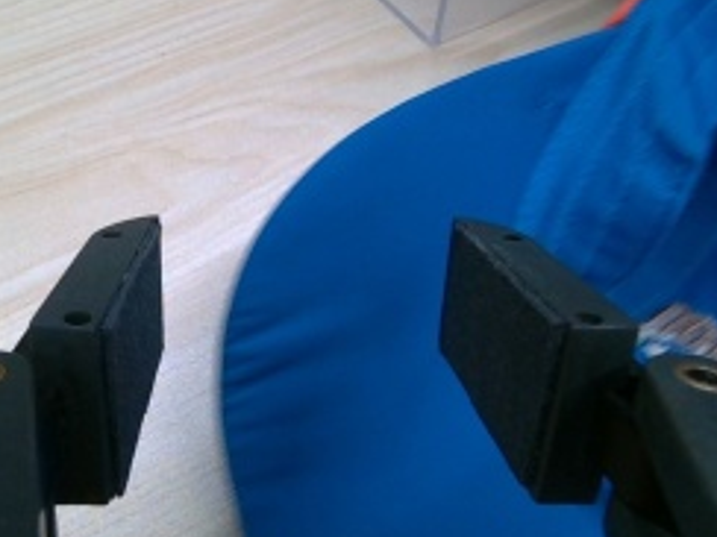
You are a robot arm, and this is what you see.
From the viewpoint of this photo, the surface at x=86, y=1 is 9.1 in away.
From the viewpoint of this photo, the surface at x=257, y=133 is 7.9 in away.
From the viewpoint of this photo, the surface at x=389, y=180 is 7.0 in away.
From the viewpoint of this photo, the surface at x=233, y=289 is 6.5 in away.
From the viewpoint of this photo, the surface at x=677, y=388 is 2.8 in away.
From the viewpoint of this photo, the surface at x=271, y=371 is 5.7 in away.
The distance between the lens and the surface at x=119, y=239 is 3.9 in.
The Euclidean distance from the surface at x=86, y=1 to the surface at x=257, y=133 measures 3.8 in.
